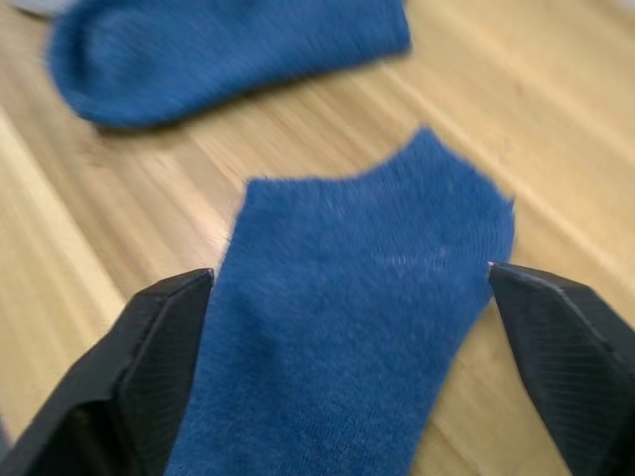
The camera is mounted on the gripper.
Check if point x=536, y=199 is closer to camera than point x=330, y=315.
no

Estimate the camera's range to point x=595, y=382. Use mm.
65 millimetres

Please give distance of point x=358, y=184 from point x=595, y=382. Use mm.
95 millimetres

